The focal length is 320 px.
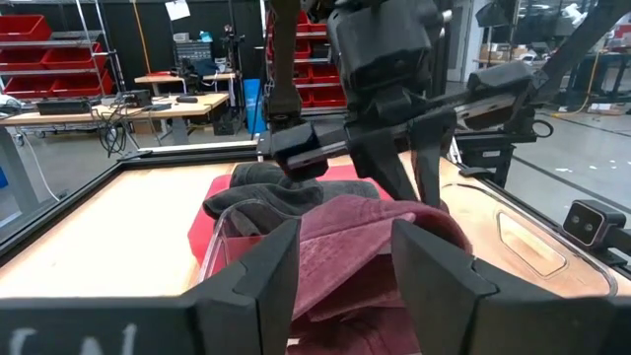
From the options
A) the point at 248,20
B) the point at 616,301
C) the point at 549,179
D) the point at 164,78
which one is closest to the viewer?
the point at 616,301

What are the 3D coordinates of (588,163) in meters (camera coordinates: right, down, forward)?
(2.515, -0.163, 2.941)

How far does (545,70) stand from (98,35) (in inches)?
186.92

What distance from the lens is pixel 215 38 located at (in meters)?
3.813

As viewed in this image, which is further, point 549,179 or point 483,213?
point 549,179

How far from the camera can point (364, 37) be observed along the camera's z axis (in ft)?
0.635

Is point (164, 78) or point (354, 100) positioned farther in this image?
point (164, 78)

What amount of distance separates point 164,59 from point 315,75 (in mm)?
1855

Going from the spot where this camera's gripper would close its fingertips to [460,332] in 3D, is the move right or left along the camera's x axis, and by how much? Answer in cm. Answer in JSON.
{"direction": "right", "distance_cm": 1.9}

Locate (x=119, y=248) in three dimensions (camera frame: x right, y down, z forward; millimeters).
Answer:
(-275, 93, 439)

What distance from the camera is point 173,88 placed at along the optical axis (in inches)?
138.31

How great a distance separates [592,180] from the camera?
2.593 m

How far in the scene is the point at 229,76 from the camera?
3476mm

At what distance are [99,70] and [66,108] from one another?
2179mm

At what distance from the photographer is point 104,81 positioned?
3675 millimetres

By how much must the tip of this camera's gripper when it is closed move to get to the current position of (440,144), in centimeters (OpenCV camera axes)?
(7.4, -4.4, 11.1)

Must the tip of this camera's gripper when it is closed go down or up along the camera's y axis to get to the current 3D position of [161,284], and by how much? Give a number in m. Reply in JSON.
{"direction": "down", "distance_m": 0.101}

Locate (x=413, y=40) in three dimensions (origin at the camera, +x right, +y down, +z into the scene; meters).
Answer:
(0.056, -0.082, 0.187)

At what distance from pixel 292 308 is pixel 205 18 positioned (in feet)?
14.280

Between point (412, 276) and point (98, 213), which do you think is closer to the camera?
point (412, 276)

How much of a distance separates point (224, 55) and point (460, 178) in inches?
146.72

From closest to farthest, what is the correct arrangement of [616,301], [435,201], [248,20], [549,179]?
[616,301], [435,201], [549,179], [248,20]

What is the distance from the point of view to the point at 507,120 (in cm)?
24.9

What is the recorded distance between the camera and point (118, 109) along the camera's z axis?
187.2 centimetres

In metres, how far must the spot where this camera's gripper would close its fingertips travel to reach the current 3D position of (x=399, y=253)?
0.020

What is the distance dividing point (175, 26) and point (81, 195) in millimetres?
3875

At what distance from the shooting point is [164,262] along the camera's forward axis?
40.4cm
